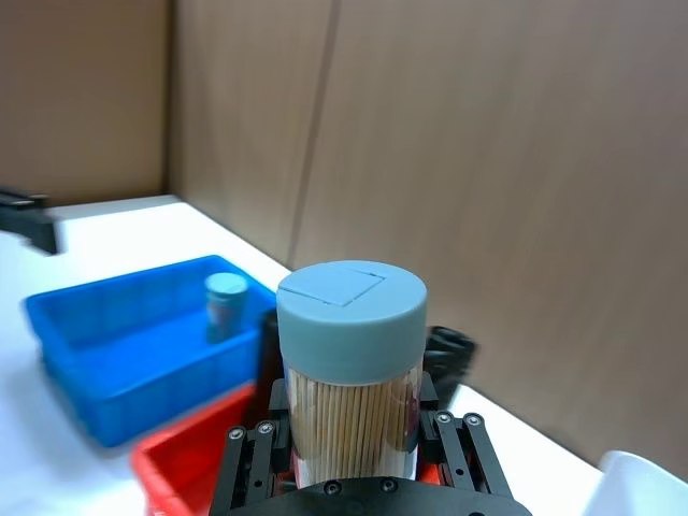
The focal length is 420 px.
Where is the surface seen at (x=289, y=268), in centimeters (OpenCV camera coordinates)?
(-9.2, 1.7, 74.6)

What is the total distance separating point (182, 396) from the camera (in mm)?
416

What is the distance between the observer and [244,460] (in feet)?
0.44

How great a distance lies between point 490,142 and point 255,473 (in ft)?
1.49

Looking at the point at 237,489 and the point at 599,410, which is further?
the point at 599,410

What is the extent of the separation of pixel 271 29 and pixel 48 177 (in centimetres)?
47.4

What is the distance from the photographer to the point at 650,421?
441 millimetres

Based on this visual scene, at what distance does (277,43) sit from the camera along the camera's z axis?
2.119 feet

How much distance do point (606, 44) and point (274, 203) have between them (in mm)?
509

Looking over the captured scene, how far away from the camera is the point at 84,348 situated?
0.47 meters

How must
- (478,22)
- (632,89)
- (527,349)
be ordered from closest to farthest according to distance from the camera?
(632,89), (478,22), (527,349)

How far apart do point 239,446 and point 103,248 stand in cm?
65.1

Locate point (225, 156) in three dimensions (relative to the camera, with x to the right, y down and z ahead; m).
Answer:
(-0.217, -0.190, 0.786)

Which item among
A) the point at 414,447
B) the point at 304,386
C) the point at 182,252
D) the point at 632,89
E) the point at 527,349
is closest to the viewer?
the point at 304,386

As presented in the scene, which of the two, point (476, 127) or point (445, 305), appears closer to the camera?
point (476, 127)

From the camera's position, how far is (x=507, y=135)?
469 mm

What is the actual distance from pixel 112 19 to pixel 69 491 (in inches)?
28.57

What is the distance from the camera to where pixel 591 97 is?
1.349ft

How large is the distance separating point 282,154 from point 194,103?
0.825 ft

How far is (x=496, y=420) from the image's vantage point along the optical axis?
523 mm

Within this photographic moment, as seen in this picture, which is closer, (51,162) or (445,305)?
(445,305)

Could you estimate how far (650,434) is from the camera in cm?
44.4

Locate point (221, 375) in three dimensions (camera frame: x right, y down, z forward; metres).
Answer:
(-0.127, 0.124, 0.448)
